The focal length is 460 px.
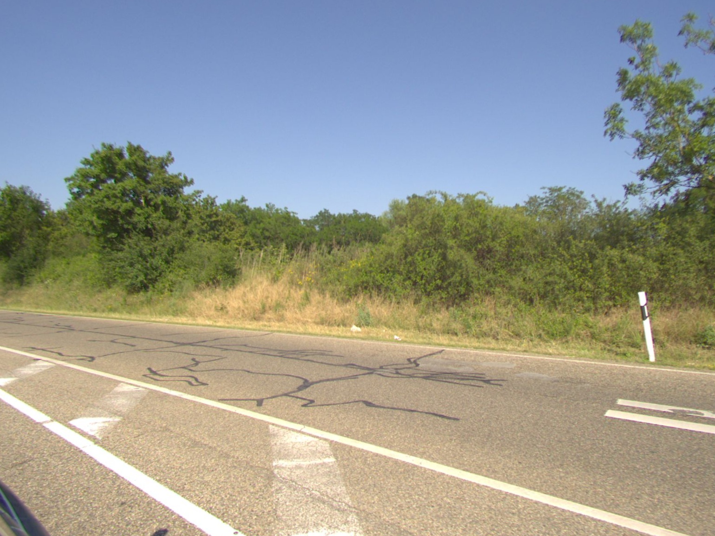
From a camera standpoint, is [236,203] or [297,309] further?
[236,203]

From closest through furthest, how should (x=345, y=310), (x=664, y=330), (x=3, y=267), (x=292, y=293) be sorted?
(x=664, y=330) → (x=345, y=310) → (x=292, y=293) → (x=3, y=267)

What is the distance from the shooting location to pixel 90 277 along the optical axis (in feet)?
87.8

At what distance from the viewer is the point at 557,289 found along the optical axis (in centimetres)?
1114

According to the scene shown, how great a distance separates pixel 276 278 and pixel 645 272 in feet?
42.9

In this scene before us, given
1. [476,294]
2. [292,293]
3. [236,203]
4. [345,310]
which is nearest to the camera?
[476,294]

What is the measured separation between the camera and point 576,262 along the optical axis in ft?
39.0

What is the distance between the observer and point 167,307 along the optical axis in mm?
19727

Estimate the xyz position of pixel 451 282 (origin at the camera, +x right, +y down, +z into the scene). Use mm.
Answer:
(2641, 407, 12990)

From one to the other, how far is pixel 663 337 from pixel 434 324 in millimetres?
5091

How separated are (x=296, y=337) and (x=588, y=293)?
7166mm

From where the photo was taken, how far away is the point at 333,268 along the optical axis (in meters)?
17.5

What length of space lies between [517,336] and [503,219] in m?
3.89

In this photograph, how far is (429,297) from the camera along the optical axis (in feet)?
46.4

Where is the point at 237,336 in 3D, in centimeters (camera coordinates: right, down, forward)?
(-307, 170, 1198)

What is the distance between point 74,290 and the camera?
28000 millimetres

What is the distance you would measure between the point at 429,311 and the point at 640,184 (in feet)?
22.4

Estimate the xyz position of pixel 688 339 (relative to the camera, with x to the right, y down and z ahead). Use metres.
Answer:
(6.53, 1.37, 8.93)

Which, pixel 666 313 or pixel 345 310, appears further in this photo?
pixel 345 310

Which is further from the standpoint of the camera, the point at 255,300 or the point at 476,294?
the point at 255,300

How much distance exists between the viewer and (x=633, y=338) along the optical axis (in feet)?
30.8

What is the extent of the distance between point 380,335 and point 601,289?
5410mm

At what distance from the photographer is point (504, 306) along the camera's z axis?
39.9 ft
